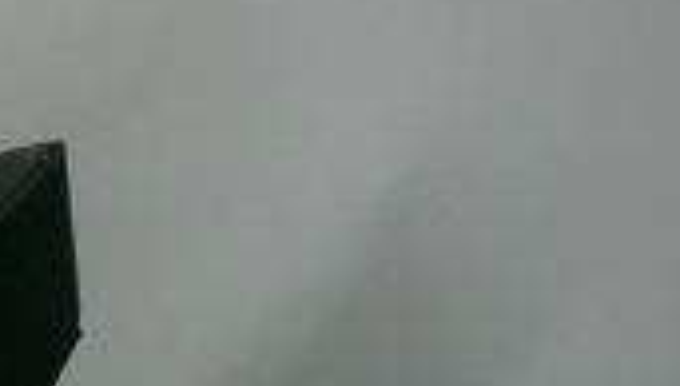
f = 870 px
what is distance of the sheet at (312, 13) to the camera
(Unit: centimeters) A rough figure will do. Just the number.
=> 20
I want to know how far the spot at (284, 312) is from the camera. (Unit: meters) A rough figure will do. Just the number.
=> 0.17
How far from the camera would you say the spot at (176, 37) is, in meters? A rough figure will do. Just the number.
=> 0.19
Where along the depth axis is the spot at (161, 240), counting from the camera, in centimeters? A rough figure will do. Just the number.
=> 17
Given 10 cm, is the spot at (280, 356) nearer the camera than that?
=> No.
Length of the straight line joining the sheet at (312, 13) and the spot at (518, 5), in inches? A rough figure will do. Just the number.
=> 2
